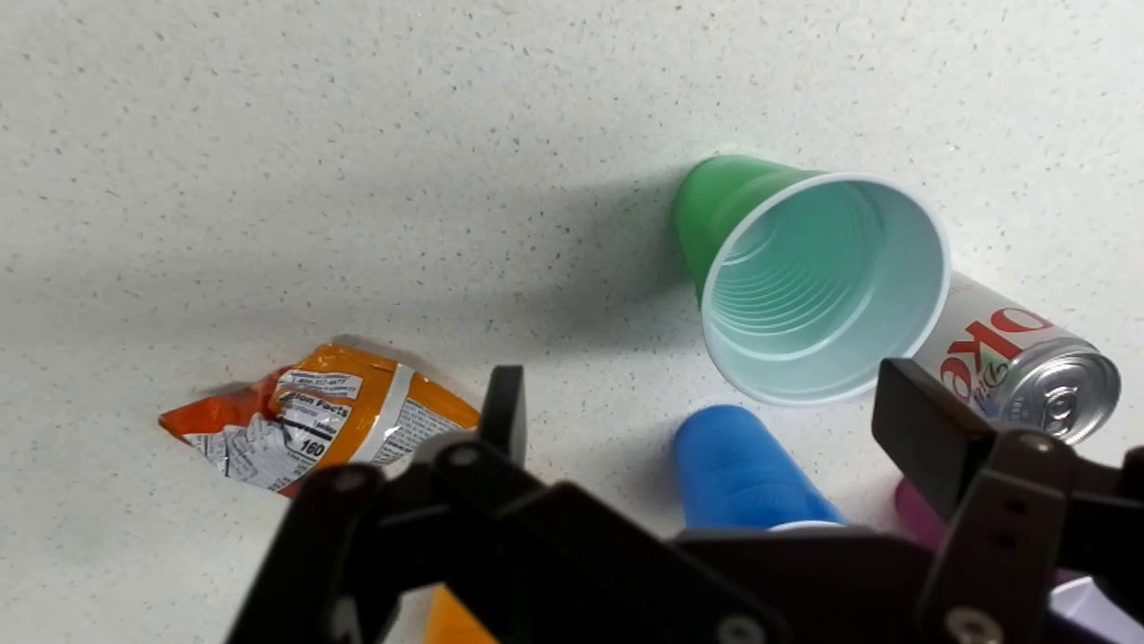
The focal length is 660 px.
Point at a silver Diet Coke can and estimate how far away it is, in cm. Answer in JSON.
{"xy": [1034, 378], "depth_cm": 28.4}
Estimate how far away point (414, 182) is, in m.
0.321
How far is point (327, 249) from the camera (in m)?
0.330
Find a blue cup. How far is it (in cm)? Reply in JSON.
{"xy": [744, 486], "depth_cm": 31.4}
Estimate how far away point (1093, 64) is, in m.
0.332
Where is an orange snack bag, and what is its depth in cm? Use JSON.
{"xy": [343, 408], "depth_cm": 30.6}
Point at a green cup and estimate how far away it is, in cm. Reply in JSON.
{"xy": [816, 247], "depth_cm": 30.6}
